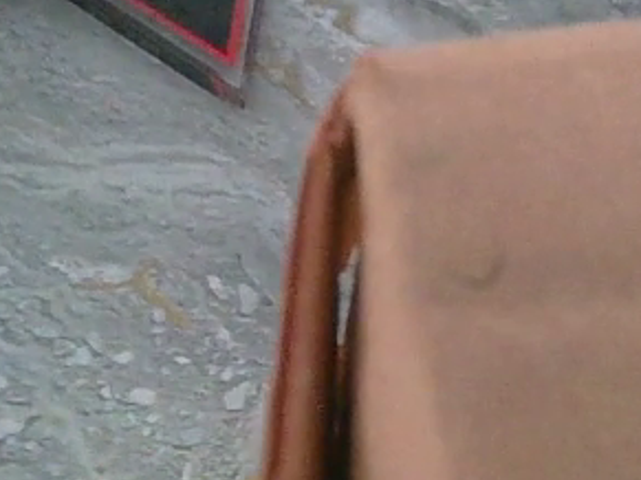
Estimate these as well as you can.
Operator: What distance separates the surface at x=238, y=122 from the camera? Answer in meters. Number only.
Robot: 0.166
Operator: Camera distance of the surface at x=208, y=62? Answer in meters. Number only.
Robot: 0.160
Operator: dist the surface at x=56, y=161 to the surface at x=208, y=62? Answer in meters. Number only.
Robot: 0.034
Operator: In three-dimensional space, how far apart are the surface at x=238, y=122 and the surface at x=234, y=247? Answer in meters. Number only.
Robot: 0.026
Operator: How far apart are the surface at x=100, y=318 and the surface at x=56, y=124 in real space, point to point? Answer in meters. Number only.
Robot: 0.041
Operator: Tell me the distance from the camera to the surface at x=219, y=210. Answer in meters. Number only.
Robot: 0.158
